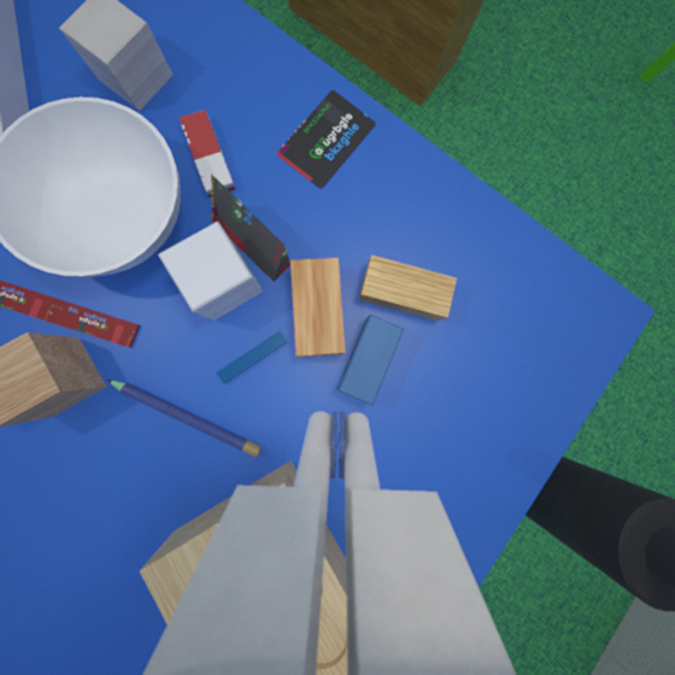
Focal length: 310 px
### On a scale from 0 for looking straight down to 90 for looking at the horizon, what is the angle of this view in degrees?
6

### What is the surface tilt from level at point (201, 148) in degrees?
0

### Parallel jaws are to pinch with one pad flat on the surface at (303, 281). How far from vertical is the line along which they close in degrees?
0

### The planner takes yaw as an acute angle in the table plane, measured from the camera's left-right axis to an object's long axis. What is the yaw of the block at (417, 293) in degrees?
15

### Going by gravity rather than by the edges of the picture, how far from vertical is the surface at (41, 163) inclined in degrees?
34

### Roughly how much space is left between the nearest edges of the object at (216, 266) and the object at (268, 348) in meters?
0.038

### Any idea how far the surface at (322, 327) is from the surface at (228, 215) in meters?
0.121

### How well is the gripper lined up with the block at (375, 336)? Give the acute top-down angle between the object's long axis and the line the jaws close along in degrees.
68

